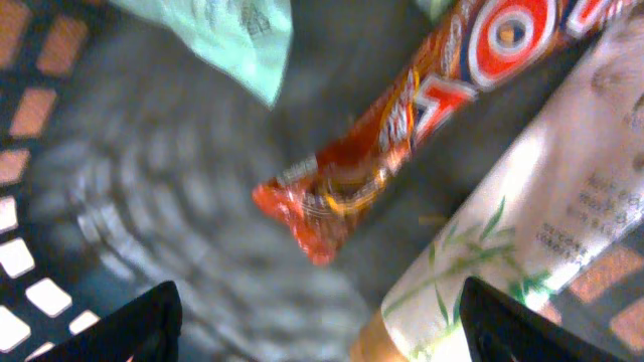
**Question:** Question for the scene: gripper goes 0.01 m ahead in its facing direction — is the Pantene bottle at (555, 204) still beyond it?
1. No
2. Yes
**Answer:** 2

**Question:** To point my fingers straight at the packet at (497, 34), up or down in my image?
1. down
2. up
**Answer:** 2

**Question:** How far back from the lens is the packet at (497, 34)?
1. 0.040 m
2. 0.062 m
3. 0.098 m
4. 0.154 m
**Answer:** 3

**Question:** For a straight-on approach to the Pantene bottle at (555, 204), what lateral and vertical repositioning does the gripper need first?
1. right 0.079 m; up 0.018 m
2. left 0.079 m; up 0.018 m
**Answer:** 1

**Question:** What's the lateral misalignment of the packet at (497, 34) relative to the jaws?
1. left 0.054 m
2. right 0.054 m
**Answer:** 2

